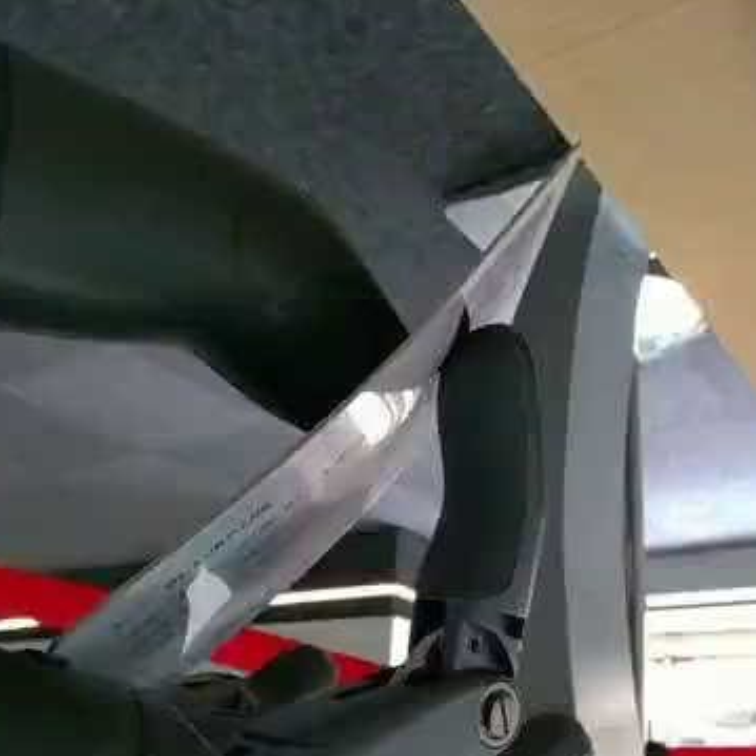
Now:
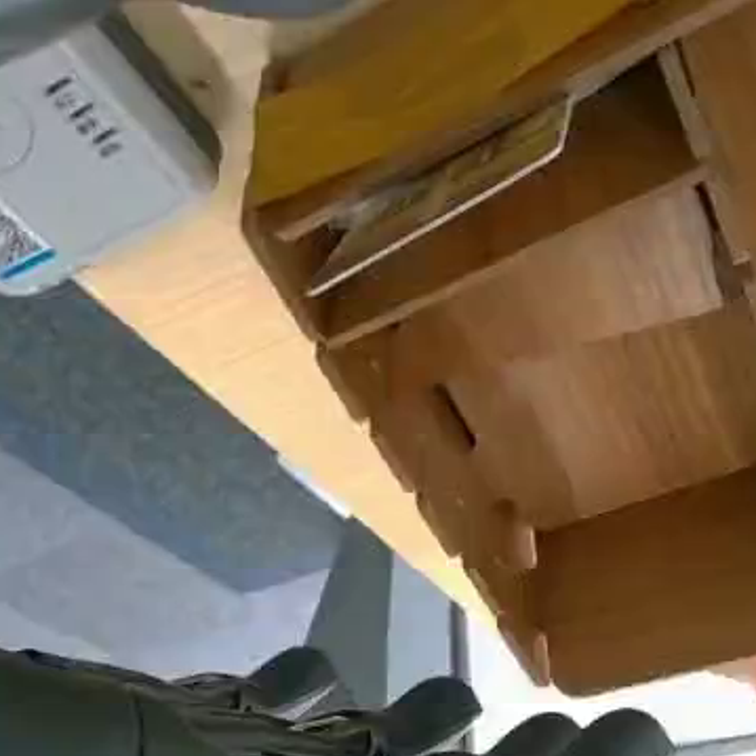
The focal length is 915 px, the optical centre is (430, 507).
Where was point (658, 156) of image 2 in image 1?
out of view
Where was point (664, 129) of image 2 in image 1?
out of view
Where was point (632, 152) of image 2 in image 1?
out of view
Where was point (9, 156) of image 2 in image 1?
out of view
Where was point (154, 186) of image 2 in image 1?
out of view
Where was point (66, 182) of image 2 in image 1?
out of view
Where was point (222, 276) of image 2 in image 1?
out of view
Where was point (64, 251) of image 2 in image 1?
out of view
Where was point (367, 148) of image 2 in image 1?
out of view
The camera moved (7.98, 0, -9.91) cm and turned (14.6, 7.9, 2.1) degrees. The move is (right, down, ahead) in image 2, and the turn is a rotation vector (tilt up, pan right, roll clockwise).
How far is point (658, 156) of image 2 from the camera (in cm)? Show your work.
Match in image 1: out of view, so can't triangulate
Estimated depth ≈ 19.8 cm
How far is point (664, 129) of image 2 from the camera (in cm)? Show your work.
Match in image 1: out of view, so can't triangulate
Estimated depth ≈ 20.1 cm
